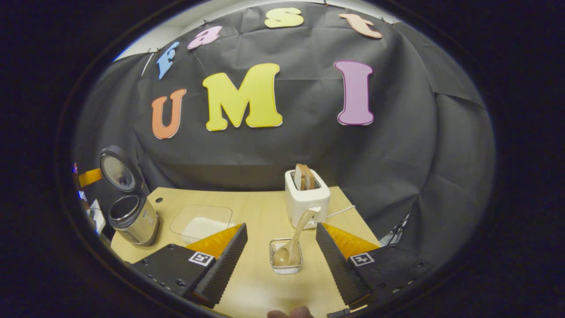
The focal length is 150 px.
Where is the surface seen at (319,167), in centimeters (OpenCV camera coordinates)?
(16.2, -2.2, 57.5)

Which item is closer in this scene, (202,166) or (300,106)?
(300,106)

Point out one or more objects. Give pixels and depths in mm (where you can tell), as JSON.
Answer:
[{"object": "rice cooker", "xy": [132, 218]}, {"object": "clear chopstick holder", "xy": [286, 257]}, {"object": "white toaster", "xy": [306, 198], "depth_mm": 381}, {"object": "wooden spoon", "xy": [295, 242], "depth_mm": 289}, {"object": "wooden table", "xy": [260, 212], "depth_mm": 545}]

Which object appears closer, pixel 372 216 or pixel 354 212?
pixel 354 212

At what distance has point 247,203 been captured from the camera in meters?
0.60

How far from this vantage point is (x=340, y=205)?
1.738ft

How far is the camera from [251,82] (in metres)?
0.44

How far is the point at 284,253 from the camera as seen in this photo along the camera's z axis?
0.28 metres

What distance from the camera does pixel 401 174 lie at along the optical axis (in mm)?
495

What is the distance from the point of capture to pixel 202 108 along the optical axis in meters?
0.53

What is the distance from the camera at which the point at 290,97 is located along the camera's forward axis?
0.45 meters

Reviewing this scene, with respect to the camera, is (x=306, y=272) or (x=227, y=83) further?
(x=227, y=83)

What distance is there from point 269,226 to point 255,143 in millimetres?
356

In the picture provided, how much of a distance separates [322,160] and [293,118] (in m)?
0.21

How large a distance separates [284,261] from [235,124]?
55.1cm

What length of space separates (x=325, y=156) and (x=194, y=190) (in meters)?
0.72

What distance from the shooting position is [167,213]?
51.1 centimetres

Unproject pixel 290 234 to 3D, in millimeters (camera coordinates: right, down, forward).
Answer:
(36, 225, 425)
